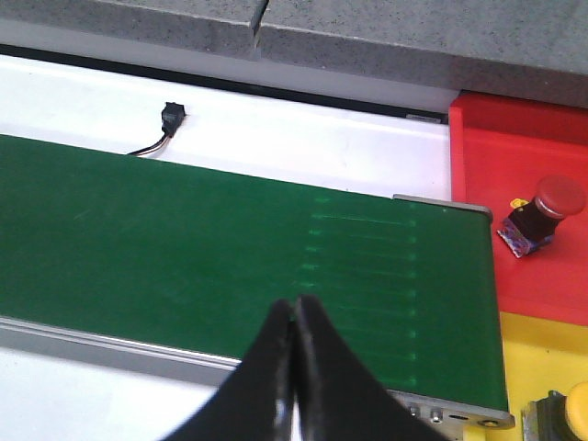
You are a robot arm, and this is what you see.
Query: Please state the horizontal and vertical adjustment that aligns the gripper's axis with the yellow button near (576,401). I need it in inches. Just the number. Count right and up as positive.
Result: +6.5, -5.2
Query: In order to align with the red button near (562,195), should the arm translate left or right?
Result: right
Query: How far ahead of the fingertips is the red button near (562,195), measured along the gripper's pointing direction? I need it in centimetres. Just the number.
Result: 24.6
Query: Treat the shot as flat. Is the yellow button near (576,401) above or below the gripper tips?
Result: below
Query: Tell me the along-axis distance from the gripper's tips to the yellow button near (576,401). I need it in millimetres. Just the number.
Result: 117
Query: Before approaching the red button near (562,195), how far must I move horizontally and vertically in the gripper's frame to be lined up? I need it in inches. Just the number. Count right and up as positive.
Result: +8.3, -1.8
